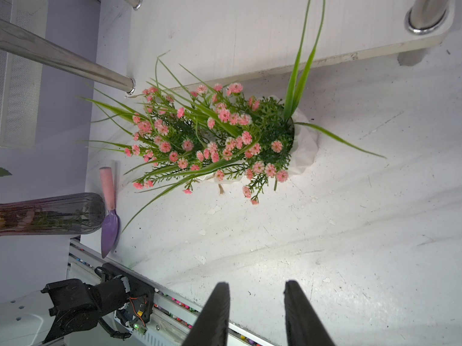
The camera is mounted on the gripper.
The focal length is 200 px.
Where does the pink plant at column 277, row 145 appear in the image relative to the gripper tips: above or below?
Above
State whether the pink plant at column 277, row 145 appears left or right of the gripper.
Right
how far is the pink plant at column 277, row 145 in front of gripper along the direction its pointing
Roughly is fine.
11 cm
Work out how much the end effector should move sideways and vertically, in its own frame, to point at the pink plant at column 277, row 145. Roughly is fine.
2 cm to the right, 3 cm up
